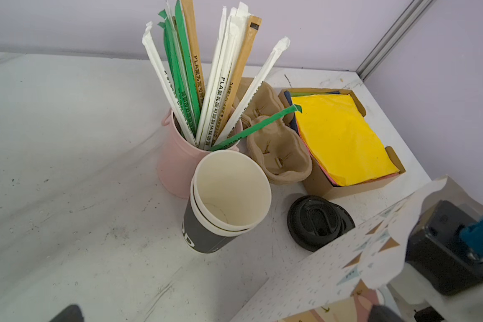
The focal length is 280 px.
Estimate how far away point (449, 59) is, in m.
0.675
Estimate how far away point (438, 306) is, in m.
0.140
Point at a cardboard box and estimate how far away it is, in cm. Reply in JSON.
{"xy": [319, 187], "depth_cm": 48.3}
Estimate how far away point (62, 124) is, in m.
0.410
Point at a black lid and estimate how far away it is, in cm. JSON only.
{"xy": [319, 220], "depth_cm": 44.8}
